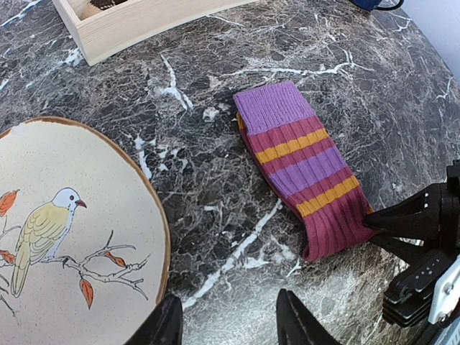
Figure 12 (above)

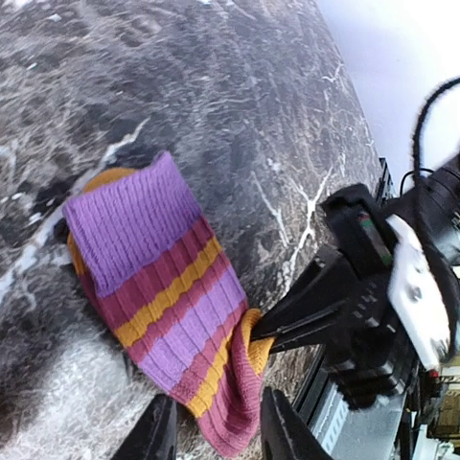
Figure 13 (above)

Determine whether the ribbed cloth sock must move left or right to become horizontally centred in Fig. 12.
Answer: Left
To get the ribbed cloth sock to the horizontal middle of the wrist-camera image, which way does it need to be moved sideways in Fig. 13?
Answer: Right
